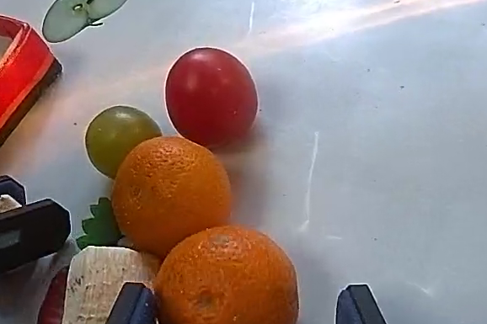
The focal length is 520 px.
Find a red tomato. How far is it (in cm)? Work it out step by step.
Position in the image: (208, 91)
Edges: (198, 48), (223, 146)
Apparent size = √((223 − 198)² + (146 − 48)²) = 101 px
Physical size ≈ 3.3 cm
Distance = focal length × physical size ÷ apparent size = 520 × 3.3 ÷ 101 = 17.0 cm
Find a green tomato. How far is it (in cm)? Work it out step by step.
Position in the image: (119, 129)
Edges: (90, 159), (142, 112)
Apparent size = √((142 − 90)² + (159 − 112)²) = 70 px
Physical size ≈ 2.4 cm
Distance = focal length × physical size ÷ apparent size = 520 × 2.4 ÷ 70 = 17.8 cm
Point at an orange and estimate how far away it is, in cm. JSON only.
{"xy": [227, 292], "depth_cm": 11.5}
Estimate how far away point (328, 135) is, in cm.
16.7
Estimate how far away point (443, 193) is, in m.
0.142
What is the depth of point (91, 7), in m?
0.269
